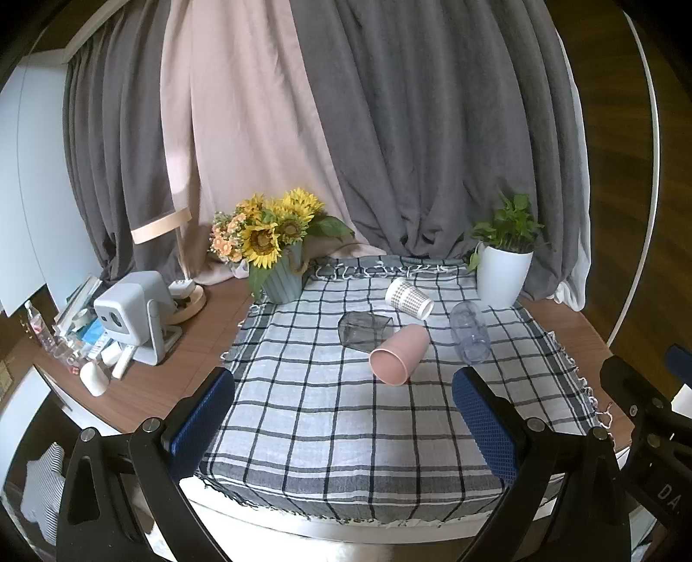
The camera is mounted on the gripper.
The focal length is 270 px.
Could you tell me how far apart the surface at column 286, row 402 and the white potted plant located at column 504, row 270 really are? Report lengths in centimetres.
Roughly 37.1 centimetres in a straight line.
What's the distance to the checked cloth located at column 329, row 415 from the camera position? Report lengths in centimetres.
Depth: 26.8 centimetres.
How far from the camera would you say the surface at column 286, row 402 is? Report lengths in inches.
11.2 inches from the camera.
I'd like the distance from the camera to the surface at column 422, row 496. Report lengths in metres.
The camera is 0.177 metres from the surface at column 422, row 496.
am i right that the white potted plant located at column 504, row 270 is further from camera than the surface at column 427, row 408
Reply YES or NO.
YES.
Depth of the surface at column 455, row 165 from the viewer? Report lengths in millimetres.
I'd estimate 413 millimetres.
